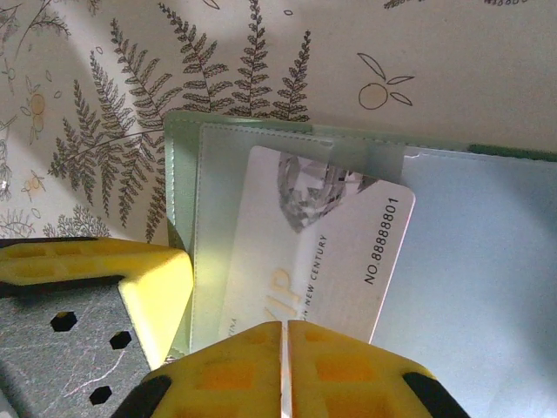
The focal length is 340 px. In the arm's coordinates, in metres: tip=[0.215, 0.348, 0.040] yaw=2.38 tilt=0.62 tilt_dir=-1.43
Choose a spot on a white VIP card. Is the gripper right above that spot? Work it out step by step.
White VIP card: at (322, 226)
Spot straight below the gripper: (309, 318)
Error right in the image ≈ 0.005 m
Error up in the image ≈ 0.030 m
Image right, in the arm's axes = (cos(yaw), sin(yaw)) = (cos(2.38), sin(2.38)) = (-0.724, 0.690)
Image up, in the arm's axes = (-sin(yaw), cos(yaw)) = (-0.690, -0.724)
Move = error right · image right + error up · image up = 0.005 · (-0.724, 0.690) + 0.030 · (-0.690, -0.724) = (-0.024, -0.018) m
New position = tip + move = (0.215, 0.348) + (-0.024, -0.018) = (0.191, 0.330) m
Distance to move = √((-0.024)² + (-0.018)²) = 0.030 m
Lined up (within 0.02 m)? 0.030 ≥ 0.02, so no
